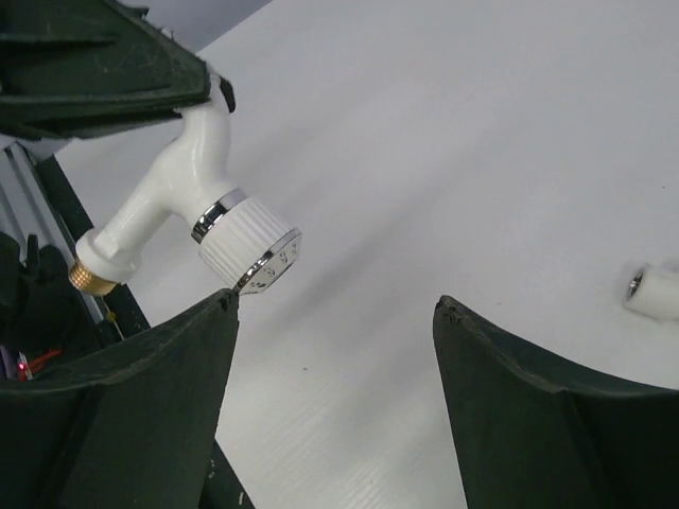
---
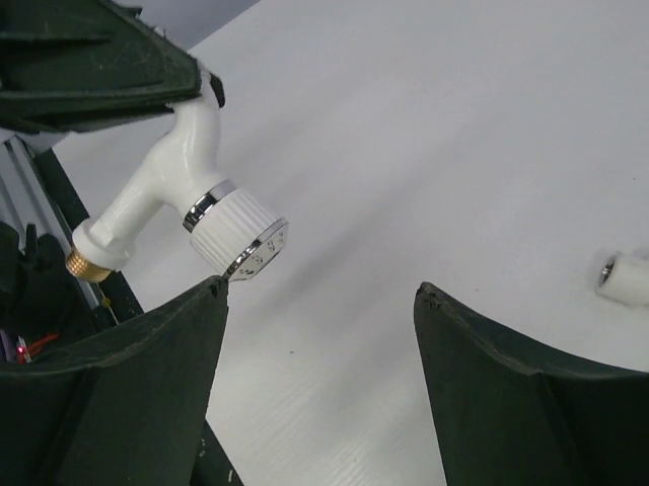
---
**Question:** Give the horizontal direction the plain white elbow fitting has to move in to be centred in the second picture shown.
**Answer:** left

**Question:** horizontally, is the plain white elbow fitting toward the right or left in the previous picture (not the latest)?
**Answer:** right

